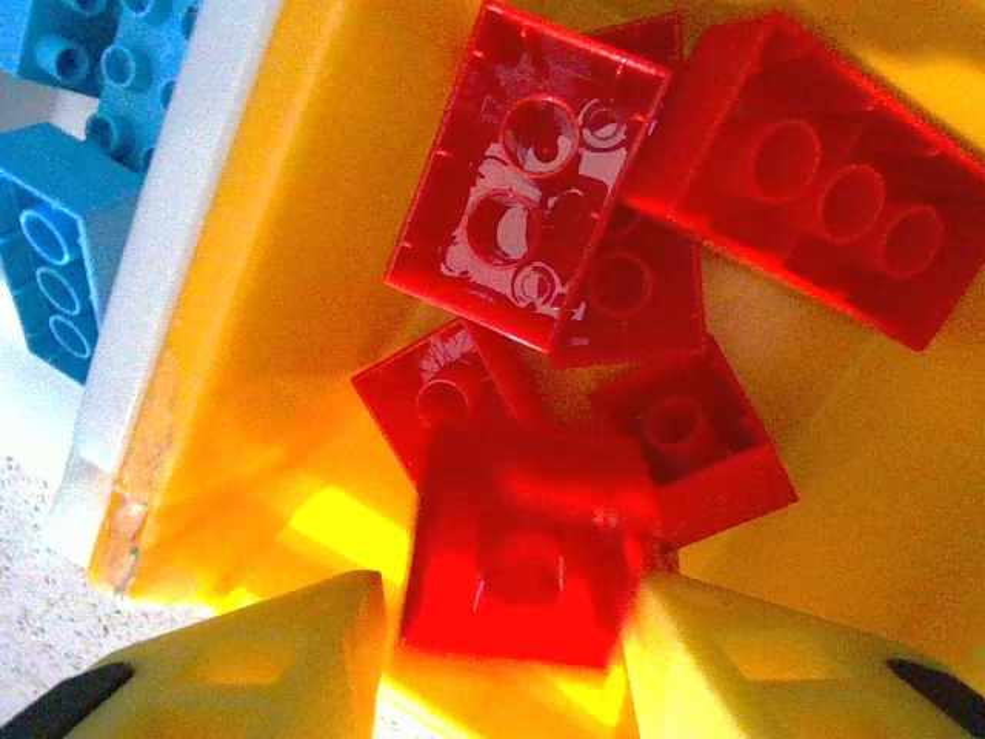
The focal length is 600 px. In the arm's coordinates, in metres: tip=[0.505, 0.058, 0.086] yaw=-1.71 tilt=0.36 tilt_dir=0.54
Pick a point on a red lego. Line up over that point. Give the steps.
Red lego: pixel (459, 376)
Going straight down, the gripper lands at: (503, 599)
Gap right in the picture ≈ -0.020 m
Gap up in the picture ≈ 0.026 m
Picture right, in the arm's axes = (cos(yaw), sin(yaw)) = (cos(-1.71), sin(-1.71)) = (-0.139, -0.990)
Picture up, in the arm's axes = (-sin(yaw), cos(yaw)) = (0.990, -0.139)
Move = gap right × picture right + gap up × picture up = -0.020 × (-0.139, -0.990) + 0.026 × (0.990, -0.139) = (0.029, 0.016) m
Target = tip + move = (0.505, 0.058) + (0.029, 0.016) = (0.534, 0.074) m
Distance to move = √(0.029² + 0.016²) = 0.033 m
Lined up before the move (within 0.02 m)? 0.033 ≥ 0.02, so no
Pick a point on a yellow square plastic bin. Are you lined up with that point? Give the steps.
Yellow square plastic bin: pixel (262, 485)
Going straight down, the gripper lands at: (503, 599)
Gap right in the picture ≈ -0.056 m
Gap up in the picture ≈ 0.006 m
Picture right, in the arm's axes = (cos(yaw), sin(yaw)) = (cos(-1.71), sin(-1.71)) = (-0.139, -0.990)
Picture up, in the arm's axes = (-sin(yaw), cos(yaw)) = (0.990, -0.139)
Move = gap right × picture right + gap up × picture up = -0.056 × (-0.139, -0.990) + 0.006 × (0.990, -0.139) = (0.014, 0.055) m
Target = tip + move = (0.505, 0.058) + (0.014, 0.055) = (0.519, 0.113) m
Distance to move = √(0.014² + 0.055²) = 0.057 m
Lined up (within 0.02 m)? 0.057 ≥ 0.02, so no
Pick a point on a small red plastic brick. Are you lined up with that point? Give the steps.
Small red plastic brick: pixel (785, 157)
Going straight down, the gripper lands at: (503, 599)
Gap right in the picture ≈ 0.041 m
Gap up in the picture ≈ 0.067 m
Picture right, in the arm's axes = (cos(yaw), sin(yaw)) = (cos(-1.71), sin(-1.71)) = (-0.139, -0.990)
Picture up, in the arm's axes = (-sin(yaw), cos(yaw)) = (0.990, -0.139)
Move = gap right × picture right + gap up × picture up = 0.041 × (-0.139, -0.990) + 0.067 × (0.990, -0.139) = (0.061, -0.050) m
Target = tip + move = (0.505, 0.058) + (0.061, -0.050) = (0.566, 0.008) m
Distance to move = √(0.061² + (-0.050)²) = 0.079 m
Lined up (within 0.02 m)? 0.079 ≥ 0.02, so no
